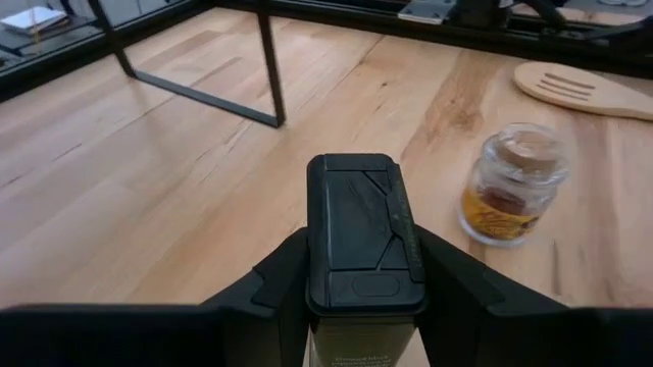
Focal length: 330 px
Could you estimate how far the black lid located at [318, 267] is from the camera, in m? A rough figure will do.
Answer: 0.08 m.
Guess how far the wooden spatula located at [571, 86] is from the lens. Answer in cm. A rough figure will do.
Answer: 29 cm.
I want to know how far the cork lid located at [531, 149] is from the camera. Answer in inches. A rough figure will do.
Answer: 6 in.
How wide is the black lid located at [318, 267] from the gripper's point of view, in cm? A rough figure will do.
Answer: 3 cm.
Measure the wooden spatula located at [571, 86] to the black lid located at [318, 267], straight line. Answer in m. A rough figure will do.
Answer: 0.32 m.
